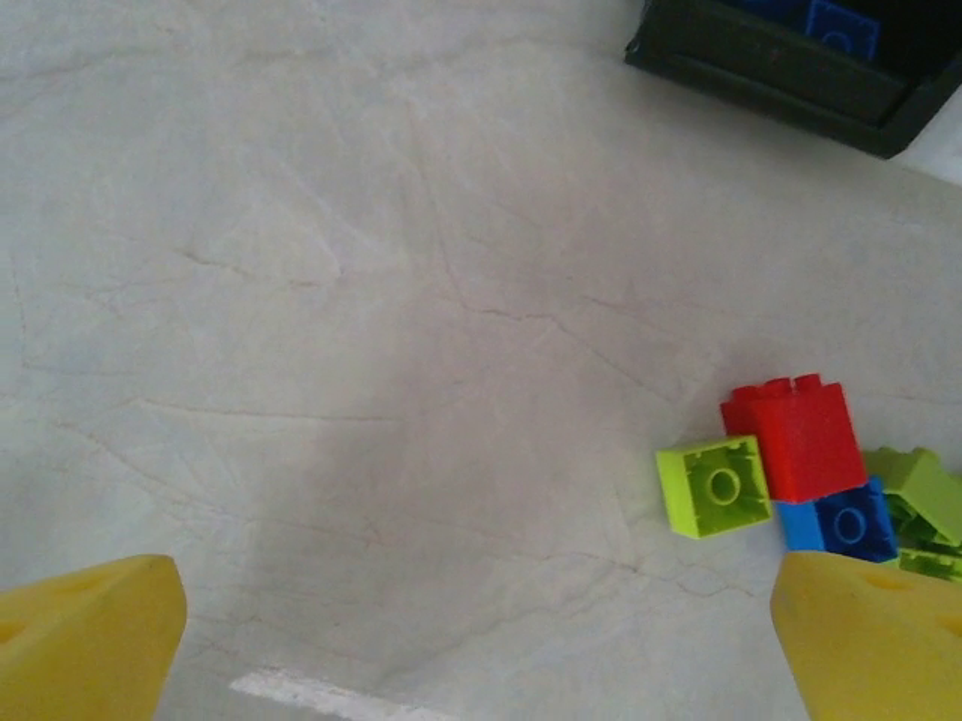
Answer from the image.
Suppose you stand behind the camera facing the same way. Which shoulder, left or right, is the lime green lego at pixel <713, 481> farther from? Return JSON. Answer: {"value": "left"}
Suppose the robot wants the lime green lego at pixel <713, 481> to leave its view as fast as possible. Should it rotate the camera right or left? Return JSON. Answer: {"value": "left"}
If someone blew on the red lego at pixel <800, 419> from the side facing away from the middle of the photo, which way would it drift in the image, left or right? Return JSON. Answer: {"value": "left"}
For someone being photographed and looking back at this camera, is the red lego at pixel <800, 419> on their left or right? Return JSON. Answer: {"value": "left"}
